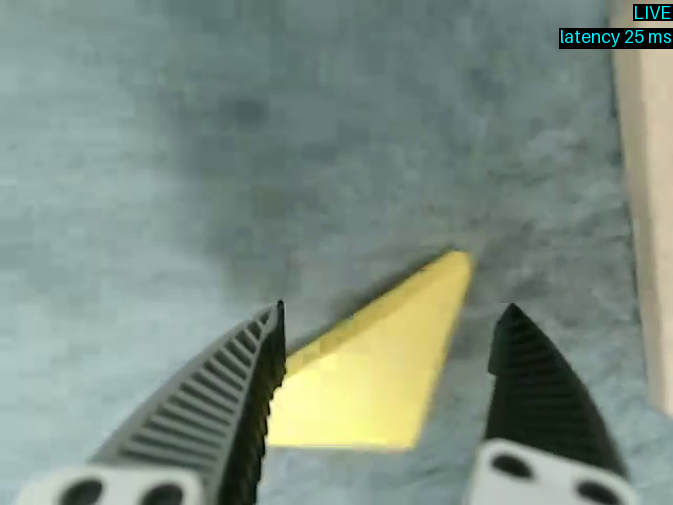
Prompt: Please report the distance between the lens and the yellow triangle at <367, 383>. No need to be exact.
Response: The camera is 0.15 m from the yellow triangle at <367, 383>.

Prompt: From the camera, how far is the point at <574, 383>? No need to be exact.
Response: About 0.09 m from the camera.

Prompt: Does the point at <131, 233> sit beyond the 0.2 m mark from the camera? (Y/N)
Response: N

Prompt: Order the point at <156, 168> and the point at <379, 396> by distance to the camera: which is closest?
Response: the point at <156, 168>

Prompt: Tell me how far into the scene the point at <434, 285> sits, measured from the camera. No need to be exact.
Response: Estimated at 0.13 m.

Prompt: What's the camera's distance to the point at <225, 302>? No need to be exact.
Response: Somewhere near 0.14 m.

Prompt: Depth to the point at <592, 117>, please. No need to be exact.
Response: 0.12 m, roughly.

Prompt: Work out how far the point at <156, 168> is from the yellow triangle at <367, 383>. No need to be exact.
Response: About 0.09 m, straight-line.

